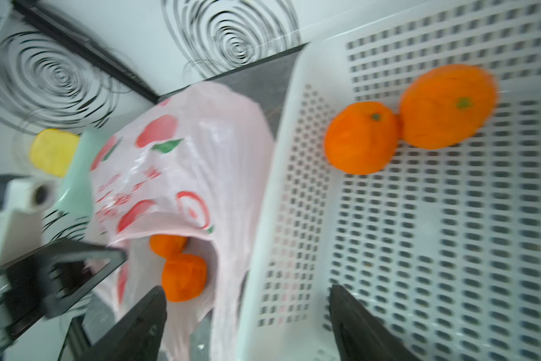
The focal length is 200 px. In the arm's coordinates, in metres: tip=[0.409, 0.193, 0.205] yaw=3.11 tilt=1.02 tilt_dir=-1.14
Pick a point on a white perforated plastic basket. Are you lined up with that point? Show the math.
White perforated plastic basket: at (423, 233)
Where the gripper would land, going straight down: (345, 282)
Gap right in the picture ≈ 0.085 m
Gap up in the picture ≈ 0.045 m
Picture right, in the arm's axes = (cos(yaw), sin(yaw)) = (cos(3.11), sin(3.11)) = (-1.000, 0.032)
Picture up, in the arm's axes = (-sin(yaw), cos(yaw)) = (-0.032, -1.000)
Move = gap right · picture right + gap up · picture up = 0.085 · (-1.000, 0.032) + 0.045 · (-0.032, -1.000) = (-0.086, -0.042) m
Goal = tip + move = (0.409, 0.193) + (-0.086, -0.042) = (0.323, 0.151) m
Distance to move = √((-0.086)² + (-0.042)²) = 0.096 m
Lined up (within 0.02 m)? 0.096 ≥ 0.02, so no
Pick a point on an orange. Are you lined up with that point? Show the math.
Orange: at (361, 138)
Where the gripper would land, going straight down: (345, 282)
Gap right in the picture ≈ 0.053 m
Gap up in the picture ≈ 0.125 m
Picture right, in the arm's axes = (cos(yaw), sin(yaw)) = (cos(3.11), sin(3.11)) = (-1.000, 0.032)
Picture up, in the arm's axes = (-sin(yaw), cos(yaw)) = (-0.032, -1.000)
Move = gap right · picture right + gap up · picture up = 0.053 · (-1.000, 0.032) + 0.125 · (-0.032, -1.000) = (-0.057, -0.123) m
Goal = tip + move = (0.409, 0.193) + (-0.057, -0.123) = (0.352, 0.070) m
Distance to move = √((-0.057)² + (-0.123)²) = 0.136 m
Lined up (within 0.02 m)? 0.136 ≥ 0.02, so no
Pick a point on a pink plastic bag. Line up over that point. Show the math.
Pink plastic bag: at (179, 173)
Where the gripper would land, going straight down: (345, 282)
Gap right in the picture ≈ -0.126 m
Gap up in the picture ≈ 0.106 m
Picture right, in the arm's axes = (cos(yaw), sin(yaw)) = (cos(3.11), sin(3.11)) = (-1.000, 0.032)
Picture up, in the arm's axes = (-sin(yaw), cos(yaw)) = (-0.032, -1.000)
Move = gap right · picture right + gap up · picture up = -0.126 · (-1.000, 0.032) + 0.106 · (-0.032, -1.000) = (0.123, -0.110) m
Goal = tip + move = (0.409, 0.193) + (0.123, -0.110) = (0.532, 0.083) m
Distance to move = √(0.123² + (-0.110)²) = 0.165 m
Lined up already (within 0.02 m)? 0.165 ≥ 0.02, so no
